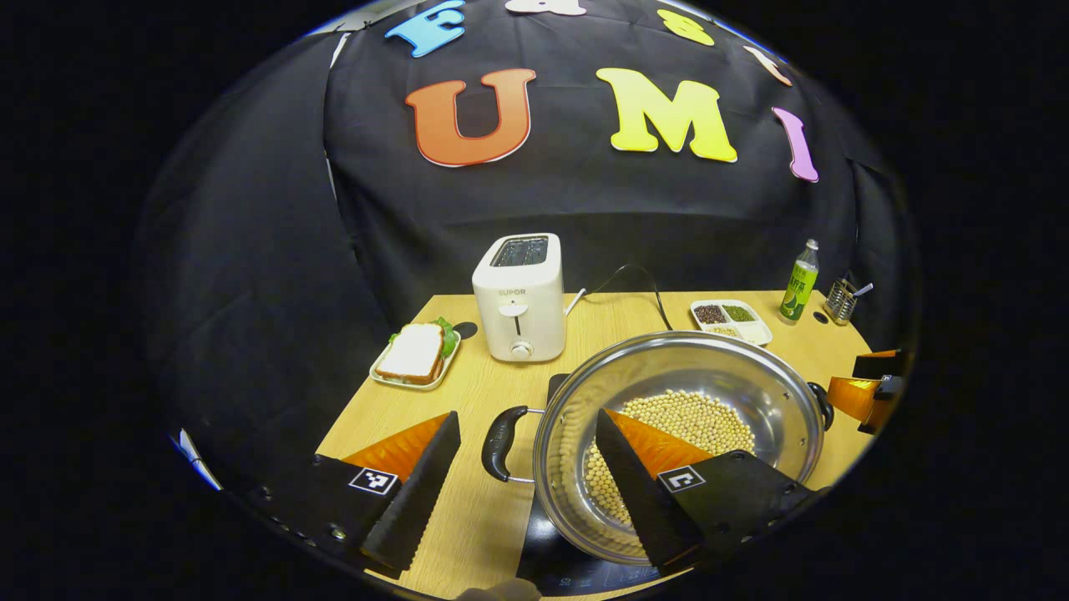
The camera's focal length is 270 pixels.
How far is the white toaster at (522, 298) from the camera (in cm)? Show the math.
Actual span ≈ 11.7 cm
Endpoints: (477, 301), (563, 296)
Apparent span = sqrt((563 - 477)^2 + (301 - 296)^2) = 86 px
Distance from the camera = focal length * actual span / apparent span = 270 * 11.7 / 86 = 36.7 cm
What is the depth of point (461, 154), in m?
0.502
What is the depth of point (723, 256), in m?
0.568
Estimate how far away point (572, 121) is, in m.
0.454
